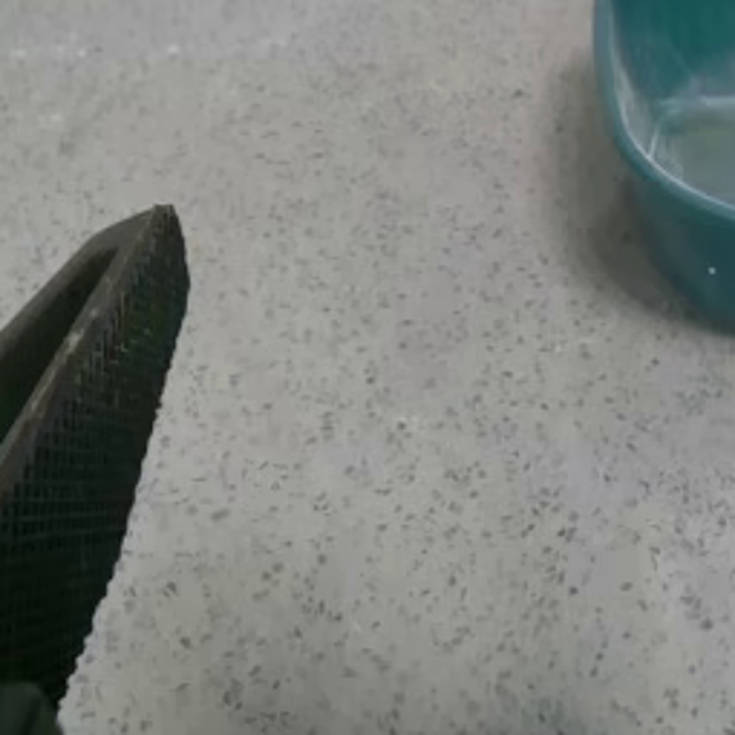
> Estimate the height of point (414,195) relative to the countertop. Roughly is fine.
0cm
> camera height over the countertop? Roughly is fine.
26cm
